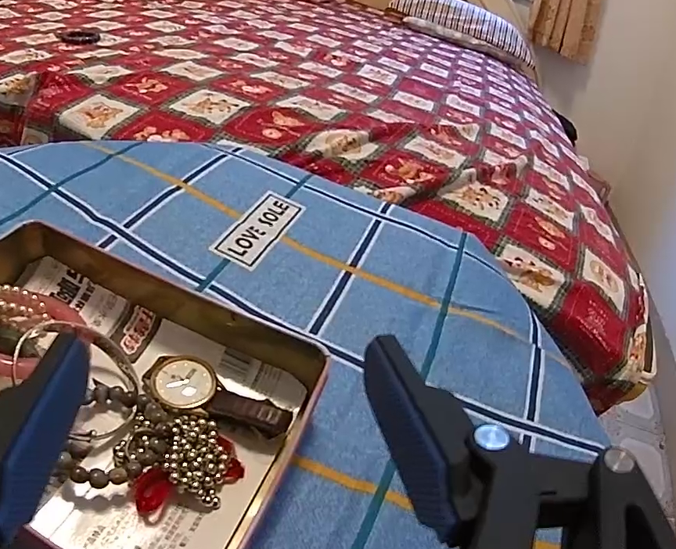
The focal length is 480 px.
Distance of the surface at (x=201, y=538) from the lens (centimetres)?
18.0

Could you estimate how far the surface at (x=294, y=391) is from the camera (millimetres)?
255

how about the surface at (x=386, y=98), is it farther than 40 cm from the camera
yep

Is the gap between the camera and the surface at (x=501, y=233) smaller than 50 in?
yep

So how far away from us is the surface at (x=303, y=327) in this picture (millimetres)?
303

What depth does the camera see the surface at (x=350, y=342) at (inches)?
11.9

